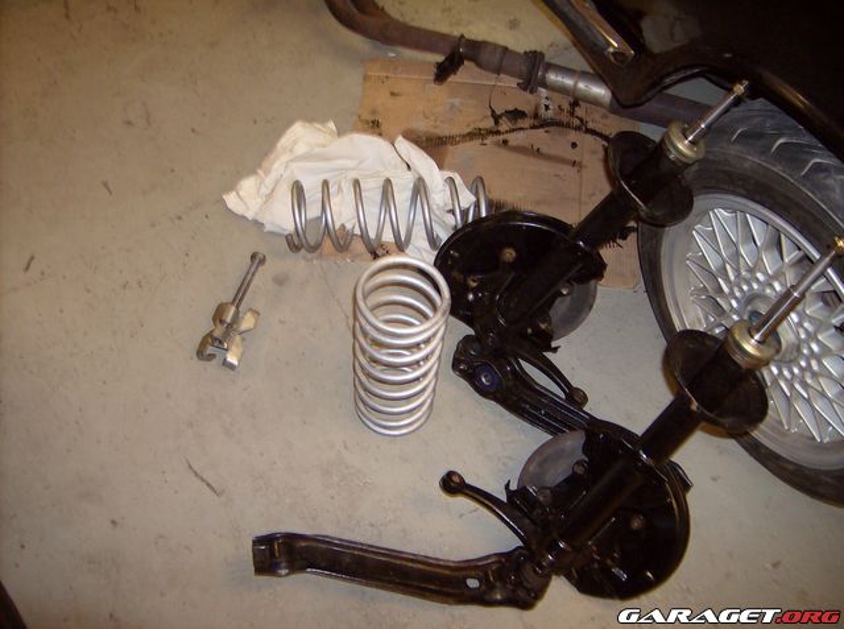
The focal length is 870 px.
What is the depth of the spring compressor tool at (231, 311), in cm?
167.9
